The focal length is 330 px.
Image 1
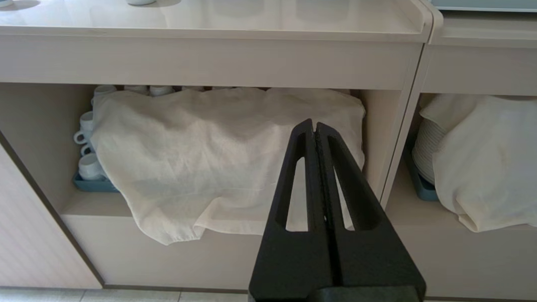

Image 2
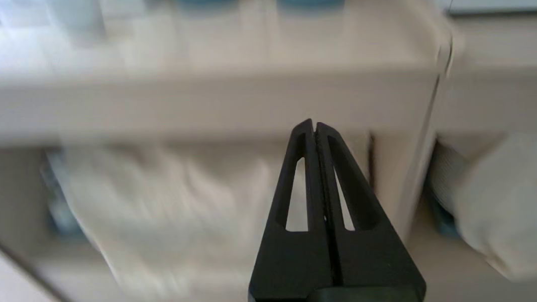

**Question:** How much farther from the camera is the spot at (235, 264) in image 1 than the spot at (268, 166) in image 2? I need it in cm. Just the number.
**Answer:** 31.7

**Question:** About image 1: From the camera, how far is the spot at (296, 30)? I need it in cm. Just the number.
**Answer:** 52.0

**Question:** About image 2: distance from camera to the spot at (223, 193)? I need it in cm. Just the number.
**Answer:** 70.4

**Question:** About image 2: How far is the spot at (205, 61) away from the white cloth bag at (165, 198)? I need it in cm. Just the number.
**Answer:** 40.8

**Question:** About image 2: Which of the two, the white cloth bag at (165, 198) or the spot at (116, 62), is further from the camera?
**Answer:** white cloth bag at (165, 198)

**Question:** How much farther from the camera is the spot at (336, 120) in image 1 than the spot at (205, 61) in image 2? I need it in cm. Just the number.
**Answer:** 39.8

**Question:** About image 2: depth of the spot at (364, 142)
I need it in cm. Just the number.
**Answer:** 70.9

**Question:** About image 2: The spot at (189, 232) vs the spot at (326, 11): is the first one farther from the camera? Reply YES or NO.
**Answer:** YES

